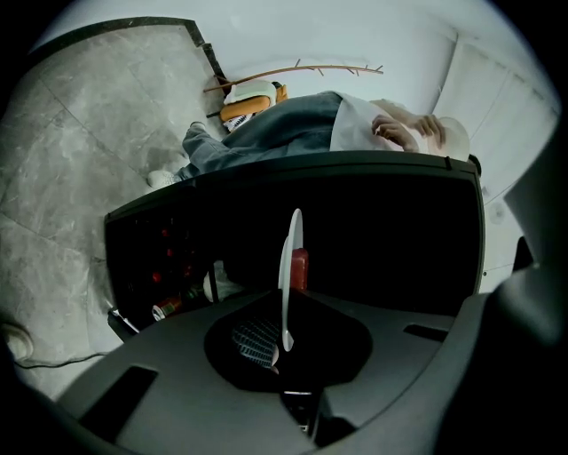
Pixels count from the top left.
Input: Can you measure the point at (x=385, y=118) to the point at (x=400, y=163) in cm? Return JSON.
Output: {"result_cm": 26.3}
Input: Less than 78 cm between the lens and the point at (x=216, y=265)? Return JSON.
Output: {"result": true}
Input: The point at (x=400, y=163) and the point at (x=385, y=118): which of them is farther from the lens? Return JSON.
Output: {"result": "point at (x=385, y=118)"}
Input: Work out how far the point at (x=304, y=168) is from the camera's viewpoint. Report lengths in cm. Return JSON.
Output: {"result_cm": 14.1}
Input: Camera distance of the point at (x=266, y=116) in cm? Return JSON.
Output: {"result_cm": 38.4}
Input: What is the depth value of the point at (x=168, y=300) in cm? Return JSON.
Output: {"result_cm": 29.5}
